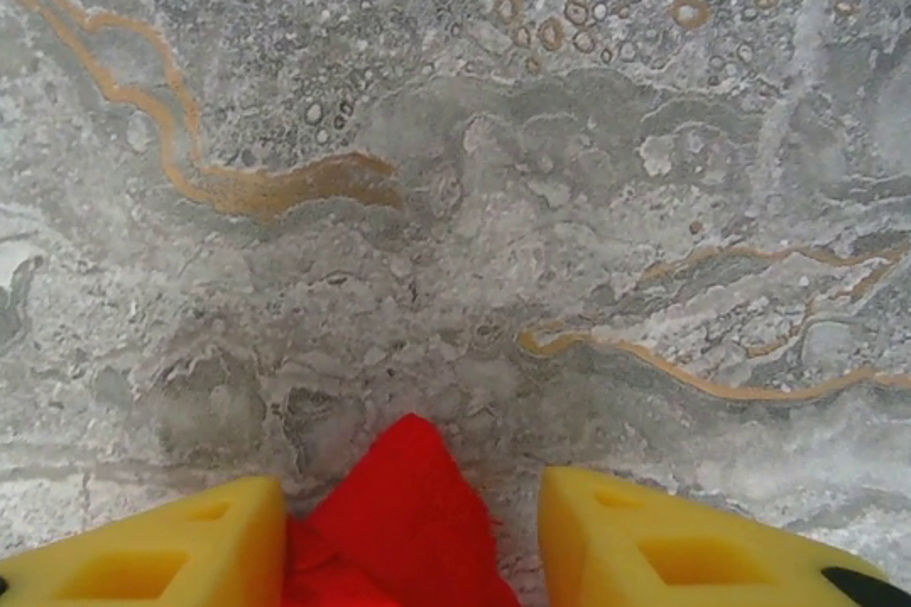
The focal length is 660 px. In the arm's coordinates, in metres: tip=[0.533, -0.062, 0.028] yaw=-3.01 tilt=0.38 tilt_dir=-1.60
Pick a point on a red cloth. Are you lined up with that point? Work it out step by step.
Red cloth: at (392, 574)
Going straight down, the gripper lands at: (412, 502)
Error right in the image ≈ -0.003 m
Error up in the image ≈ -0.009 m
Image right, in the arm's axes = (cos(yaw), sin(yaw)) = (cos(-3.01), sin(-3.01)) = (-0.991, -0.131)
Image up, in the arm's axes = (-sin(yaw), cos(yaw)) = (0.131, -0.991)
Move = error right × image right + error up × image up = -0.003 × (-0.991, -0.131) + (-0.009) × (0.131, -0.991) = (0.002, 0.009) m
New position = tip + move = (0.533, -0.062) + (0.002, 0.009) = (0.535, -0.053) m
Distance to move = √(0.002² + 0.009²) = 0.009 m
Lined up (within 0.02 m)? 0.009 < 0.02, so yes
